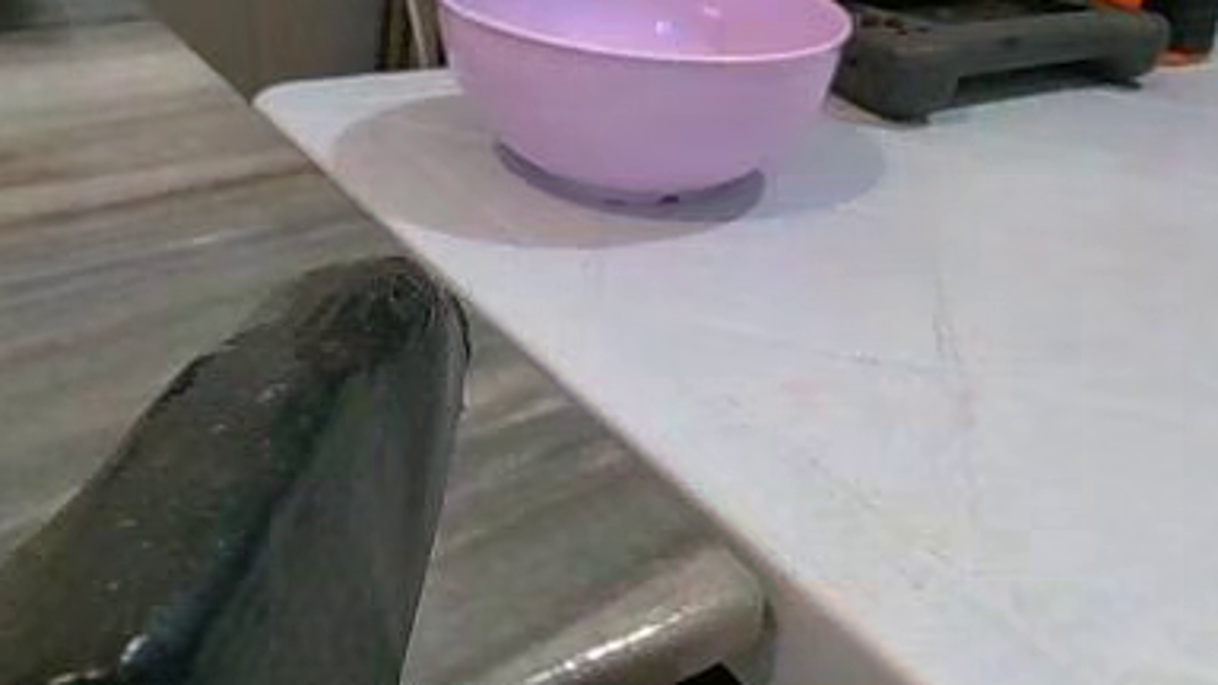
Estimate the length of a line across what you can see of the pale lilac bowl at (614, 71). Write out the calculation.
True size ≈ 12.6 cm
Opposite edges: (455, 71), (832, 71)
Apparent size = 832 - 455 = 377 px
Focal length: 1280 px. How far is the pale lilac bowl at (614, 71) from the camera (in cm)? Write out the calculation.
Depth = focal length * true size / apparent size = 1280 * 12.6 / 377 = 42.8 cm
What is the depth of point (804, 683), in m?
0.281
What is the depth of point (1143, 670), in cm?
26.7
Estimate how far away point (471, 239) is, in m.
0.408
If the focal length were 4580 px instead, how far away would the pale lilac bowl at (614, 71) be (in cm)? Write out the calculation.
Depth = focal length * true size / apparent size = 4580 * 12.6 / 377 = 153.1 cm
